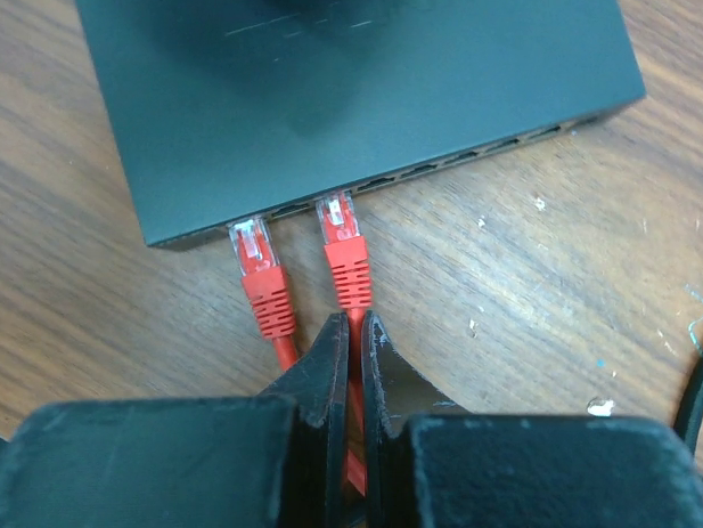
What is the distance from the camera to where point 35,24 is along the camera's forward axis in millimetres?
161

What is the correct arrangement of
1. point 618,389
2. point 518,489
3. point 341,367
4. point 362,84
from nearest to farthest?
point 518,489
point 341,367
point 362,84
point 618,389

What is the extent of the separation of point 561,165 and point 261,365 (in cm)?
12.8

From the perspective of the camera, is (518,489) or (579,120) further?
(579,120)

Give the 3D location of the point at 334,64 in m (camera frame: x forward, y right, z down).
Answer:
(0.131, -0.005, -0.058)

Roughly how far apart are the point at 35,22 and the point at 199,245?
0.326 ft

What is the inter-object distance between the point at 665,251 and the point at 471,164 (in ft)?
0.252

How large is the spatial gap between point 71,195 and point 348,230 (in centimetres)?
10.1

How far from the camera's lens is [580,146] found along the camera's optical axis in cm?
15.9

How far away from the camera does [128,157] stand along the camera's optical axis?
0.133m

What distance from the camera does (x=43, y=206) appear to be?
0.159 meters

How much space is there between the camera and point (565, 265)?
0.157m

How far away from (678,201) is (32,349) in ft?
0.775

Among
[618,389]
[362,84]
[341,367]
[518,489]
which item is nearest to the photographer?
[518,489]

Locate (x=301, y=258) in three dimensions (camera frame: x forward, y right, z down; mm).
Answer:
(158, -18, -2)

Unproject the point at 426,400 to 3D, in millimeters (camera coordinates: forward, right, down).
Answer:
(81, 14, 25)

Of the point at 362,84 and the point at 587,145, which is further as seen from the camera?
the point at 587,145

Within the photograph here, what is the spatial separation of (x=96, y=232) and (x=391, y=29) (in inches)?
4.72

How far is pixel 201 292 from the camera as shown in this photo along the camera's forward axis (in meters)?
0.158

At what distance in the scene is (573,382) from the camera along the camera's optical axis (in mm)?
156

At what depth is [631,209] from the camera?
0.518 feet

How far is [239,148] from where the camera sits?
132 millimetres

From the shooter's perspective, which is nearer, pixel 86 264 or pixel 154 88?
pixel 154 88
